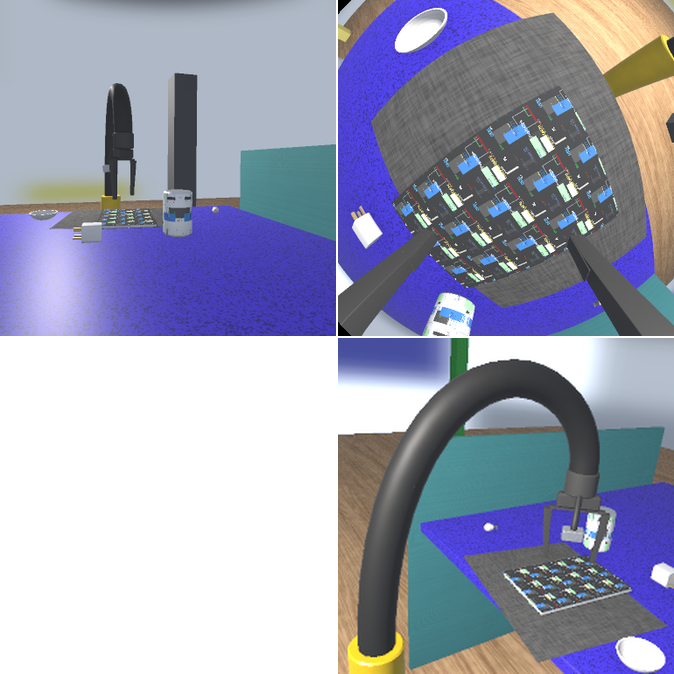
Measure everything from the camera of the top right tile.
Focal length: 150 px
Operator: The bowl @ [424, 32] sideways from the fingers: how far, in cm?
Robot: left 11.7
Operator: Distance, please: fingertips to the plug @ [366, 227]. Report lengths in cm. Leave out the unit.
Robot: 23.8
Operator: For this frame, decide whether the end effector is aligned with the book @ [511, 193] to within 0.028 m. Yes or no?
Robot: yes
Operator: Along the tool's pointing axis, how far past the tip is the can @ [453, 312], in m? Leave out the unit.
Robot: 0.024
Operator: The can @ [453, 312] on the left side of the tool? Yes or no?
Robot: yes
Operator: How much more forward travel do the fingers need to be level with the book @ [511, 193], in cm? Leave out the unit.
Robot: 5.8
